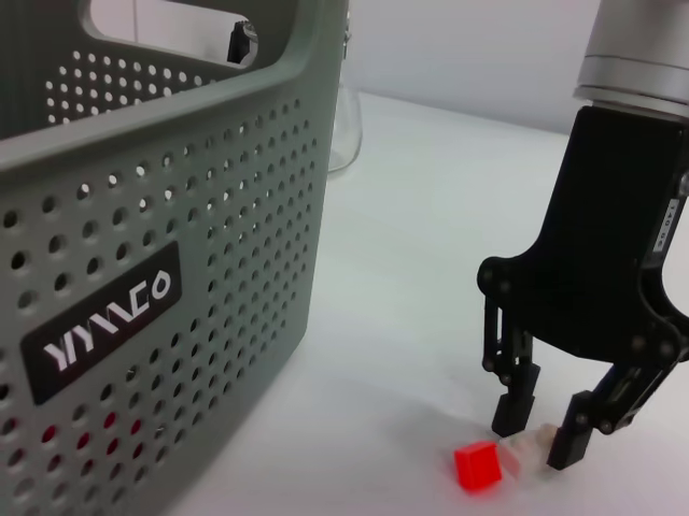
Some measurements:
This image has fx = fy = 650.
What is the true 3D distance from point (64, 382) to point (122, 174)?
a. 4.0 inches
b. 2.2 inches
b. 2.2 inches
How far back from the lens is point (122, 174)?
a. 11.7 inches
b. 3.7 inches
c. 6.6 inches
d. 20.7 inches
c. 6.6 inches
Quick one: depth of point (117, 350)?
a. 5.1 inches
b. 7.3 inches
b. 7.3 inches
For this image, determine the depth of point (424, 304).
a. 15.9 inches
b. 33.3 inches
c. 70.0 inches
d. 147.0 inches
a. 15.9 inches
